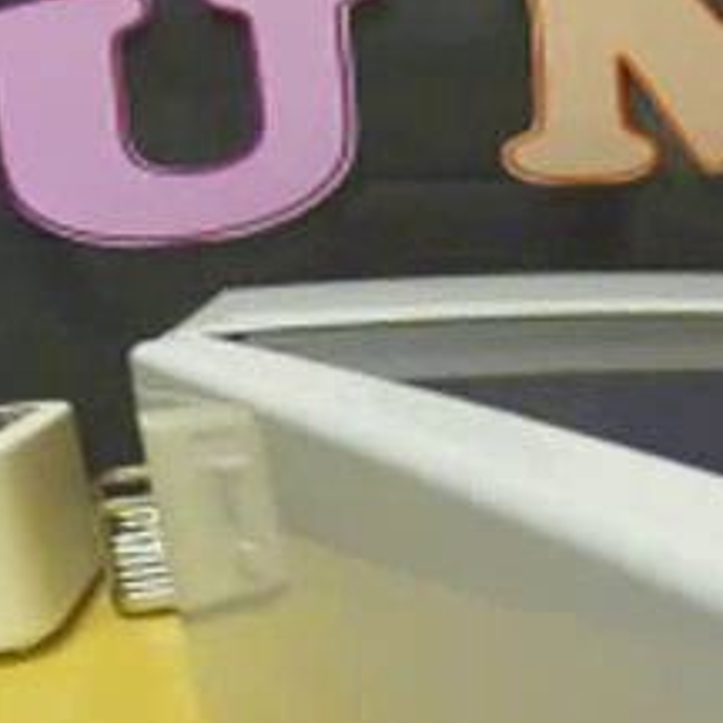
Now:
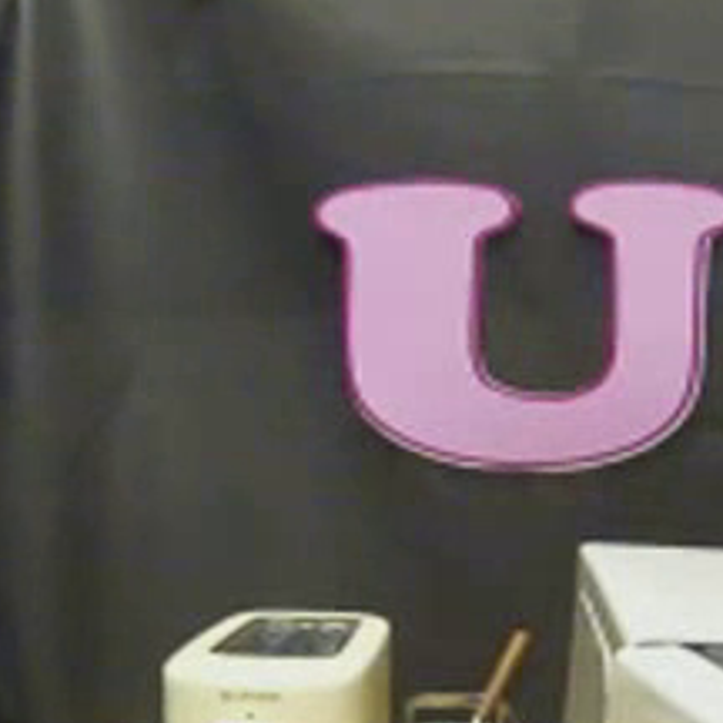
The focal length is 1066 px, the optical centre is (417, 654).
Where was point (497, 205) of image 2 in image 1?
[131, 5]
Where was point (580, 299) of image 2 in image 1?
[223, 76]
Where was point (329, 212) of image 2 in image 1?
out of view
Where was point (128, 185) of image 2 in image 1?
out of view
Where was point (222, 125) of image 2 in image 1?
out of view
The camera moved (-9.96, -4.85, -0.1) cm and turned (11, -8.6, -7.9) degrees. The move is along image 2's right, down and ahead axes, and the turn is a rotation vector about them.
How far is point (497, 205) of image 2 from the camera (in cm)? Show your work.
Same point in image 1: (131, 5)
Lens distortion: too large to triangulate
Estimated depth ≈ 75.1 cm
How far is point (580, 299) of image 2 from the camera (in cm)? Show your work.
Same point in image 1: (223, 76)
Lens distortion: too large to triangulate
Estimated depth ≈ 76.8 cm
